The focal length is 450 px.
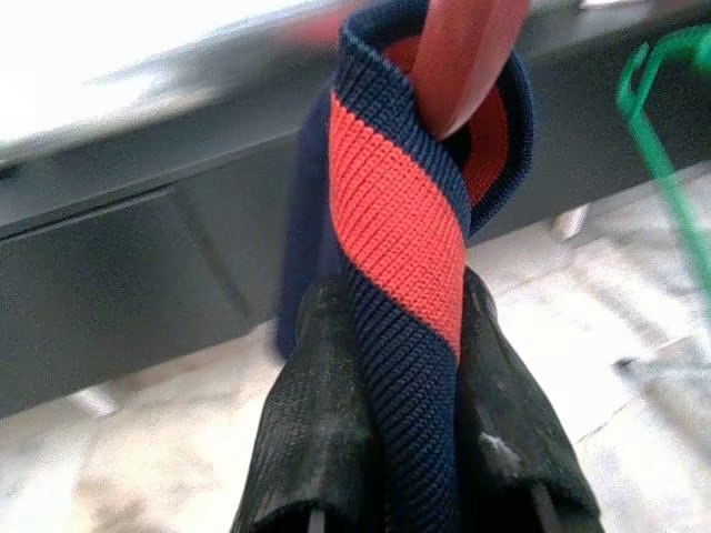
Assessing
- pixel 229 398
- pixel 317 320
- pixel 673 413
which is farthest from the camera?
pixel 229 398

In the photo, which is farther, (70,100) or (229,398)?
(229,398)

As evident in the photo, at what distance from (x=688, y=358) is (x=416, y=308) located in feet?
3.354

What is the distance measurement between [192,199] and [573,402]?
0.745 metres

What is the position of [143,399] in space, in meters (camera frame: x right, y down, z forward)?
(-0.469, 0.296, 0.962)

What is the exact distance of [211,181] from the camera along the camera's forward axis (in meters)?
0.545

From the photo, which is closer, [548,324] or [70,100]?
[70,100]

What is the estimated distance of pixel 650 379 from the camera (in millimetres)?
834

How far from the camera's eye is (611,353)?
0.876m

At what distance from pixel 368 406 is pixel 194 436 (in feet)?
3.138

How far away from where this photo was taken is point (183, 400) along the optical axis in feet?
3.114

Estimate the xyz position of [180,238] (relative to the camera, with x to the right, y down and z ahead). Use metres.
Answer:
(-0.235, -0.032, 0.582)

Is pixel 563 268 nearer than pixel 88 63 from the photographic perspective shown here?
No

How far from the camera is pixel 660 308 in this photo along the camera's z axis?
92.8 centimetres

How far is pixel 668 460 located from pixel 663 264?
449 millimetres

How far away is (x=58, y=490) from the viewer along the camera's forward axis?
33.76 inches

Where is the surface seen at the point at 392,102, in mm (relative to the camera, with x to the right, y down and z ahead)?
(4, -20, 56)

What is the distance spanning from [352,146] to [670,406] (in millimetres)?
966

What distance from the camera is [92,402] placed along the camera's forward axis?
88.5 centimetres

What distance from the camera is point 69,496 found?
84.6cm

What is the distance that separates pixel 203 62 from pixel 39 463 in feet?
2.811

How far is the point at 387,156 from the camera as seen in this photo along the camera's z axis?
57 mm

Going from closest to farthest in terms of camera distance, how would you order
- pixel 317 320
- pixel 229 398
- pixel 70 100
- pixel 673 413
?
1. pixel 317 320
2. pixel 70 100
3. pixel 673 413
4. pixel 229 398
